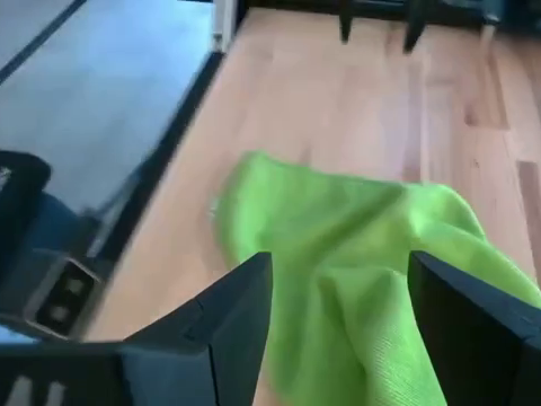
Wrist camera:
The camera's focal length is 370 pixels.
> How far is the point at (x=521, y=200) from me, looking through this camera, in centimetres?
It's 29.5 cm away.
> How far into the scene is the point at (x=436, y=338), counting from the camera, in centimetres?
It's roughly 8.3 cm from the lens.
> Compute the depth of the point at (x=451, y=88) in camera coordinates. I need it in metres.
It's about 0.384 m away.
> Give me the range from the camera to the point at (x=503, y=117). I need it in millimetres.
About 354 mm from the camera.
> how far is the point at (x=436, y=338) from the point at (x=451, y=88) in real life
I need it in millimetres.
Close to 375 mm.
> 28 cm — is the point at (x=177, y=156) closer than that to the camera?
no
